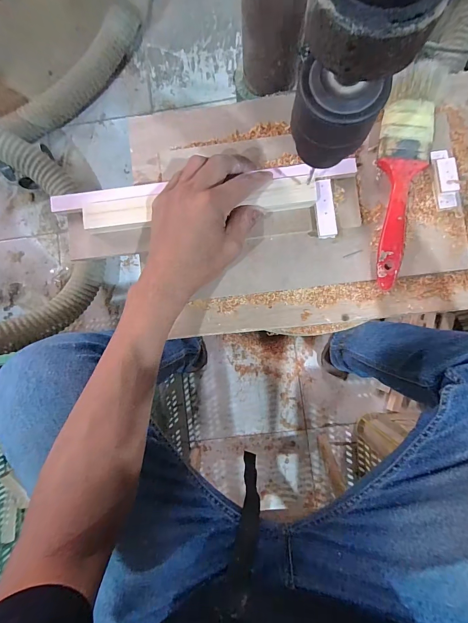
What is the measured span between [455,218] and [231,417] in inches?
25.00

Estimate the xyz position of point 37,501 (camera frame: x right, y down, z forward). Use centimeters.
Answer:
(-15.7, 15.2, 24.8)

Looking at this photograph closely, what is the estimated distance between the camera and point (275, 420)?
2.549ft

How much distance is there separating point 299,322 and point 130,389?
0.175 metres

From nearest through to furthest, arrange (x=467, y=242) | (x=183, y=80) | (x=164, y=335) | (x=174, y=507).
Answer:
(x=164, y=335), (x=467, y=242), (x=174, y=507), (x=183, y=80)

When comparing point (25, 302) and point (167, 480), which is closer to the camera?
point (167, 480)

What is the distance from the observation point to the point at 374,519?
33.4cm

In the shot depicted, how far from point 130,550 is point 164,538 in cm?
3.5

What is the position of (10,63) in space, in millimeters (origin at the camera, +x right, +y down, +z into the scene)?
(-625, -696, 869)

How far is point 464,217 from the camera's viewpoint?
1.029 ft

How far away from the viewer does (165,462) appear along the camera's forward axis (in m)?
0.351

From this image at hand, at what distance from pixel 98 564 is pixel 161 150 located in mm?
389

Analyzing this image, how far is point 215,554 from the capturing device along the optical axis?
34.7 centimetres

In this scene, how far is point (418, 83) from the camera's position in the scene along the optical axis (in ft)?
0.965

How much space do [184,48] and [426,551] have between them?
44.92 inches

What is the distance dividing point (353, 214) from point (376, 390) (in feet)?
1.924

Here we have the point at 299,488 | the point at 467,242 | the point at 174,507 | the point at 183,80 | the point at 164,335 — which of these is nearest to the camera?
the point at 164,335

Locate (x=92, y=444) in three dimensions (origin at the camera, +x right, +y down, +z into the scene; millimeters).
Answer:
(-114, 107, 249)

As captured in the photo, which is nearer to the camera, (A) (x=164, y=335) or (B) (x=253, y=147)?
(A) (x=164, y=335)

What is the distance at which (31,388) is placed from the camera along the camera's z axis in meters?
0.277

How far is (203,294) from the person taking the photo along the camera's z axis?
1.055 feet

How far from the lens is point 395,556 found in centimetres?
31.2
